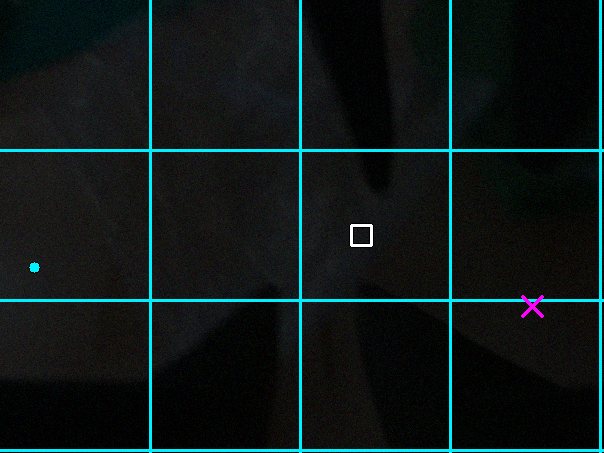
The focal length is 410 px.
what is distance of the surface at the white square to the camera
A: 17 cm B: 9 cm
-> A
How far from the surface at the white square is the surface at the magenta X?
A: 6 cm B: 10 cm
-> A
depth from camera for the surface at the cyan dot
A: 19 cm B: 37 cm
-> A
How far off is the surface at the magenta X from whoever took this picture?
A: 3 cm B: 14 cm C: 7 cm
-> B
